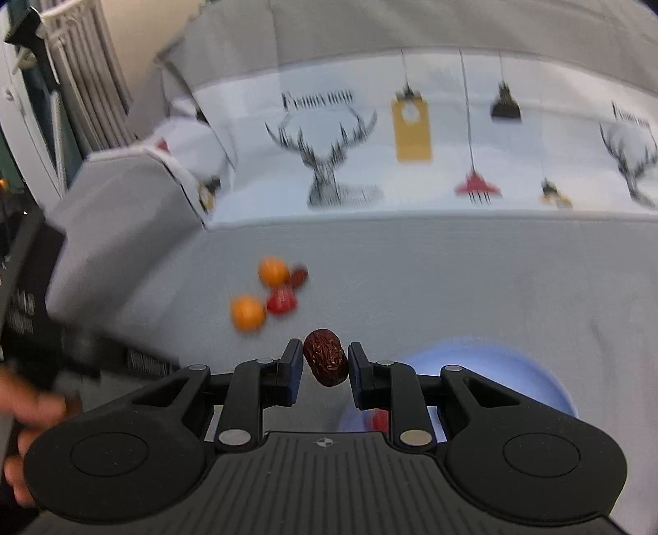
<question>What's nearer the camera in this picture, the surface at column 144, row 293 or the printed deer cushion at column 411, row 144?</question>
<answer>the surface at column 144, row 293</answer>
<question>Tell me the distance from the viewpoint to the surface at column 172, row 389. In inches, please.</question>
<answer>3.0 in</answer>
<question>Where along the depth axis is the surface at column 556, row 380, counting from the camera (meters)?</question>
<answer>0.190 m</answer>
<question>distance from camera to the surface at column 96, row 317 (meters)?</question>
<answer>0.296 m</answer>
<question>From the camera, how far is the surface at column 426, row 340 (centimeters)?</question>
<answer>27.7 cm</answer>
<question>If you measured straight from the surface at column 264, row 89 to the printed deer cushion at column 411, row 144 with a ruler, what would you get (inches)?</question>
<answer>10.8 in</answer>
